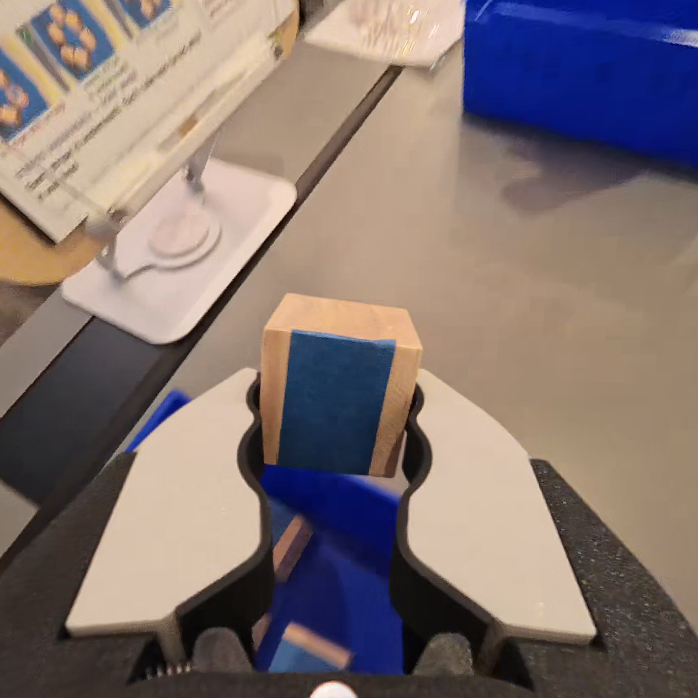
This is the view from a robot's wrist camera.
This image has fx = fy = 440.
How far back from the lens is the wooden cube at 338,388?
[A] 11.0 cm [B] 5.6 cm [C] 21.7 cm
A
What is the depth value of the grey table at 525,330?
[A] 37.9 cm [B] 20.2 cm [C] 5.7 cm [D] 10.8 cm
A
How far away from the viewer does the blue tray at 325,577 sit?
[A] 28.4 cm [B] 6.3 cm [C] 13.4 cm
A
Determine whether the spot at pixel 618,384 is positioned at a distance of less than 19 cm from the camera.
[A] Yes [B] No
B
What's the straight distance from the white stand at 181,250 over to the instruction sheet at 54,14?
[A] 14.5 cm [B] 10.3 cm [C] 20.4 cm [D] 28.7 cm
C
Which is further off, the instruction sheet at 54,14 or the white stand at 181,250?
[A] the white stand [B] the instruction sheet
A
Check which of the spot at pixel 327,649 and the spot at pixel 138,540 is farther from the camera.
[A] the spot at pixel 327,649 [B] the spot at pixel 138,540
A
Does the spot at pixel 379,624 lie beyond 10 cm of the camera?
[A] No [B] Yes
B
